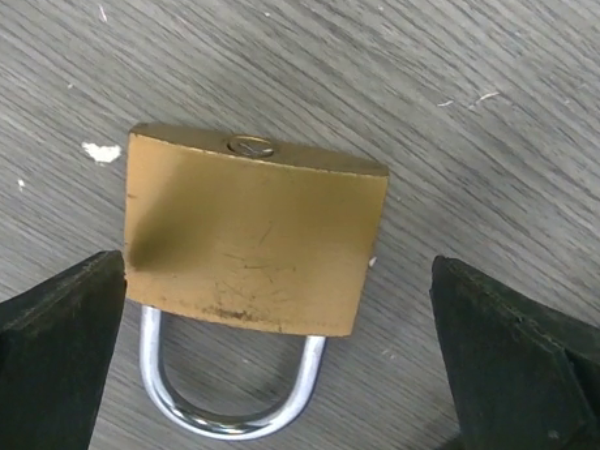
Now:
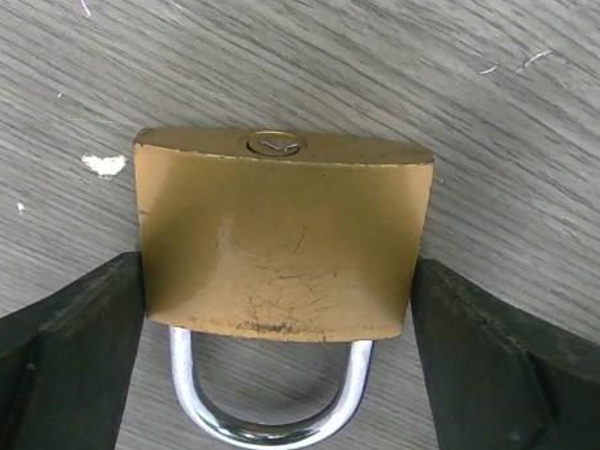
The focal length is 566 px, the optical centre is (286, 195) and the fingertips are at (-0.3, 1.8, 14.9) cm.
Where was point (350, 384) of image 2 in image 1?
[301, 379]
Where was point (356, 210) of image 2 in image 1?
[318, 210]
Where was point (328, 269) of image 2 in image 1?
[288, 263]
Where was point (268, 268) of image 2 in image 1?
[235, 256]
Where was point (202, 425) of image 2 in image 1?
[160, 406]
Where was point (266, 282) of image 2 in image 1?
[232, 270]
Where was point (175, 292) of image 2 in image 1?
[150, 273]
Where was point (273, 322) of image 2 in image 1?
[235, 309]
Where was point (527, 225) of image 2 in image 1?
[472, 247]
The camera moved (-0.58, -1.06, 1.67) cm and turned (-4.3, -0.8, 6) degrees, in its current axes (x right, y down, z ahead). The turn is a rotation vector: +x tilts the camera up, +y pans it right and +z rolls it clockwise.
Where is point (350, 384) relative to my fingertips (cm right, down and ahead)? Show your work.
Same point in image 1: (301, 379)
Lens distortion: small
Corrected for the turn = (301, 379) rotated by (4.3, 0.8, -6) degrees = (325, 330)
Parallax in y = 330 - 384 = -54 px
Pixels from centre = 330 - 195 = 135 px
Depth = (focal length · move down - pixels from centre · move ahead) / parallax = (566 · (-1.06) - 135 · 1.67) / (-54) = (-599.96 - 225.45) / (-54) = -825.41 / (-54) = 15.3 cm
Right of the camera = (x - centre x) · depth / focal length = (350 - 286) · 15.3 / 566 = 1.7 cm
Down from the camera = (y - centre y) · depth / focal length = (384 - 195) · 15.3 / 566 = 5.1 cm
From the fingertips = (right, down, depth) - fingertips = (1.7, 5.1, 15.3) - (-0.3, 1.8, 14.9) = (2.0, 3.3, 0.4) cm
Between the fingers? no
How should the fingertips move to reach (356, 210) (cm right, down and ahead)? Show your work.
Same point in image 1: (318, 210)
Lens distortion: small
Corrected for the turn = (318, 210) rotated by (4.3, 0.8, -6) degrees = (325, 164)
Parallax in y = 164 - 210 = -46 px
Pixels from centre = 164 - 195 = -31 px
Depth = (focal length · move down - pixels from centre · move ahead) / parallax = (566 · (-1.06) - (-31) · 1.67) / (-46) = (-599.96 - (-51.77)) / (-46) = -548.19 / (-46) = 11.9 cm
Right of the camera = (x - centre x) · depth / focal length = (356 - 286) · 11.9 / 566 = 1.5 cm
Down from the camera = (y - centre y) · depth / focal length = (210 - 195) · 11.9 / 566 = 0.3 cm
From the fingertips = (right, down, depth) - fingertips = (1.5, 0.3, 11.9) - (-0.3, 1.8, 14.9) = (1.8, -1.5, -3.0) cm
Between the fingers? no
